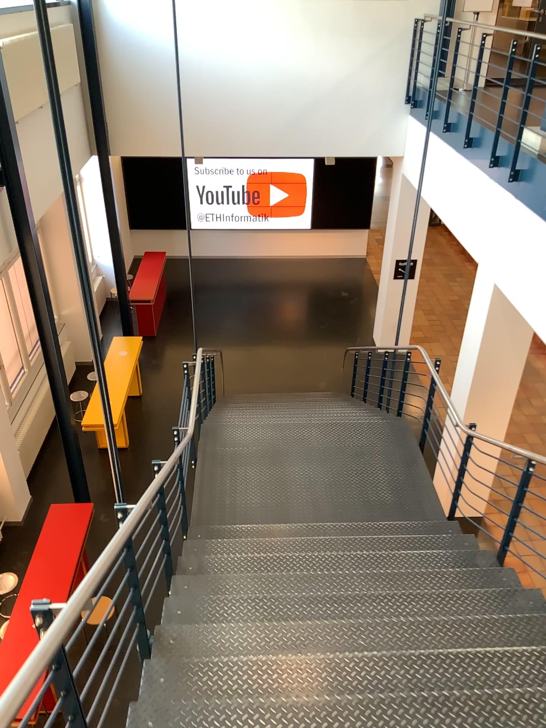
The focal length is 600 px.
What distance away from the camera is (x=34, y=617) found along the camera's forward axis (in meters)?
1.50

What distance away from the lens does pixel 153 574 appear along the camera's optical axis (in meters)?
3.31

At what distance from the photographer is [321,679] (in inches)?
102

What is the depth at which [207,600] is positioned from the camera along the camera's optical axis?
11.1 feet

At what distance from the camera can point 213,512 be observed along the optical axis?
498 centimetres

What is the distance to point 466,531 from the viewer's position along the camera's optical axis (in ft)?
15.2

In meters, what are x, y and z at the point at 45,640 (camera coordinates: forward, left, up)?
(1.27, 0.48, -0.60)

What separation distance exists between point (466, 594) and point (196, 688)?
1.71 m

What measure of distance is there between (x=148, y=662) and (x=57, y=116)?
89.9 inches

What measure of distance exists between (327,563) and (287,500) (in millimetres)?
1063

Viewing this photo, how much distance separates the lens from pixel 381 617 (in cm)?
317

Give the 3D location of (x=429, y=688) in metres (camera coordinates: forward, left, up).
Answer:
(2.53, -0.66, -1.39)

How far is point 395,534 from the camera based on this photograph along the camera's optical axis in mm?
4512

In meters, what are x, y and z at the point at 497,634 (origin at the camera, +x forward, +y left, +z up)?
(3.00, -1.12, -1.38)

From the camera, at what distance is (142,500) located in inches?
98.1
